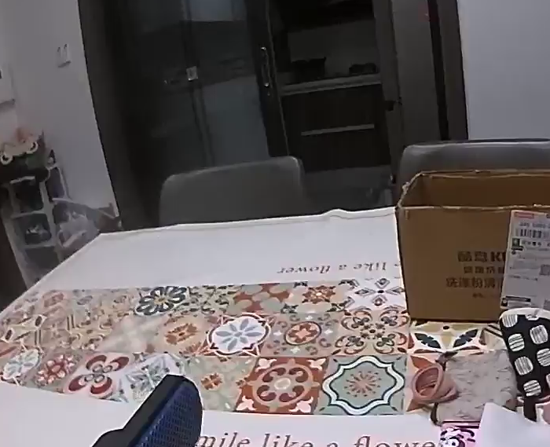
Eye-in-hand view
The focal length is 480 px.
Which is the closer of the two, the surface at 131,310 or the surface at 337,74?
surface at 131,310
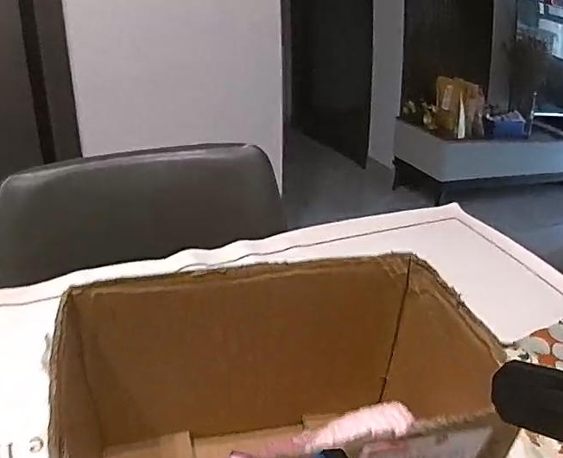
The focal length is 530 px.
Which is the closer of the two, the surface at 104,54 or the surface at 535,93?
surface at 104,54
